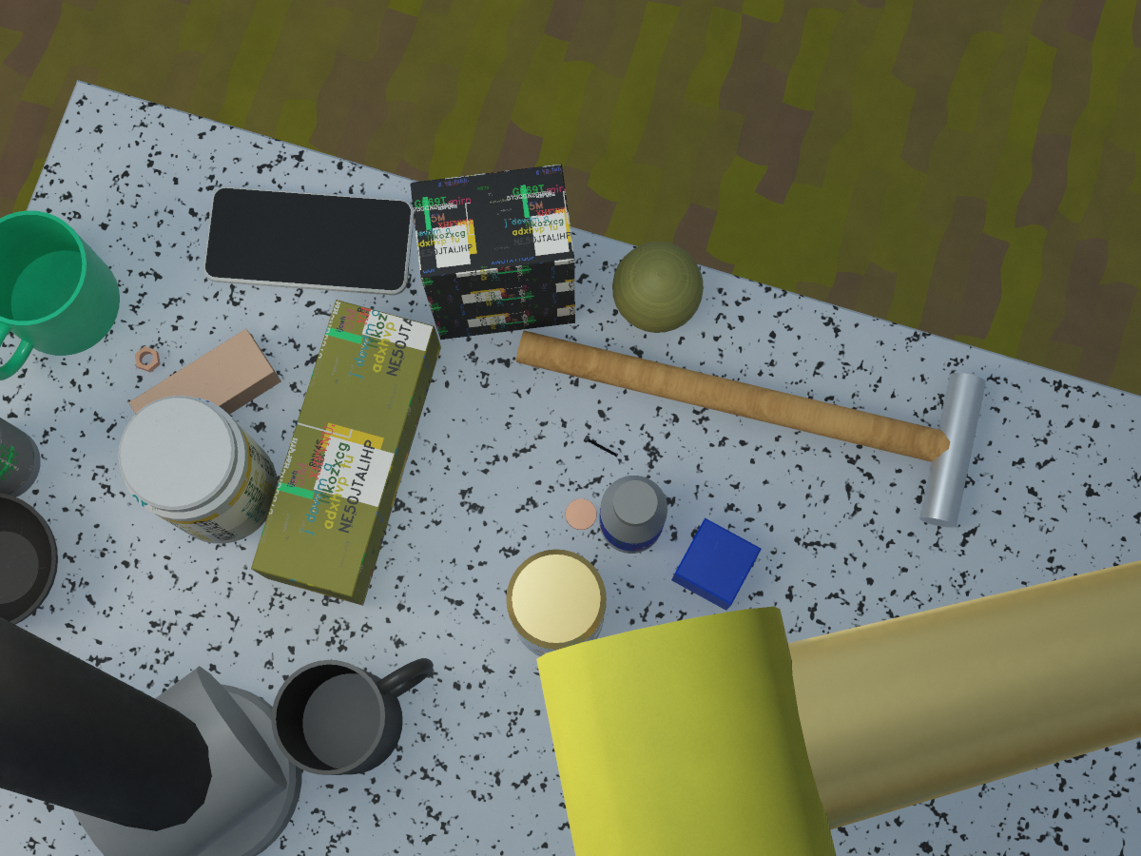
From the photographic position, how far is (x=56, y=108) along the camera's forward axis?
209.1 centimetres

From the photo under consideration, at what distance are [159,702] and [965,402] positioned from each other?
60.5 centimetres

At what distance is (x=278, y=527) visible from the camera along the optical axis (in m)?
1.187

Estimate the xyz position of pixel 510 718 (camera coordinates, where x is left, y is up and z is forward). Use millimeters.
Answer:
(43, -208, 1225)

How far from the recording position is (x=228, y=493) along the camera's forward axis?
1.123 meters

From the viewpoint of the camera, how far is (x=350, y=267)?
128.2cm

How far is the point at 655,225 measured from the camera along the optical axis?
205.8 centimetres

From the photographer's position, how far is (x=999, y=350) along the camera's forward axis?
6.648 ft

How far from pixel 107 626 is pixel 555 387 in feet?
1.213

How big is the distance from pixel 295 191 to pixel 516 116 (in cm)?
82.8

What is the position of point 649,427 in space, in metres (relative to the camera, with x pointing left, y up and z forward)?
(-0.059, 0.000, 1.266)

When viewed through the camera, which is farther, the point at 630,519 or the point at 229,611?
the point at 229,611

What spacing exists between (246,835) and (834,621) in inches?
17.38

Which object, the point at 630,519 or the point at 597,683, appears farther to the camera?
the point at 630,519

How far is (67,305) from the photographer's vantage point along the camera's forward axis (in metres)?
1.193

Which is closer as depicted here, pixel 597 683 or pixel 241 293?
pixel 597 683

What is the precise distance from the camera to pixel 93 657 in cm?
123.5
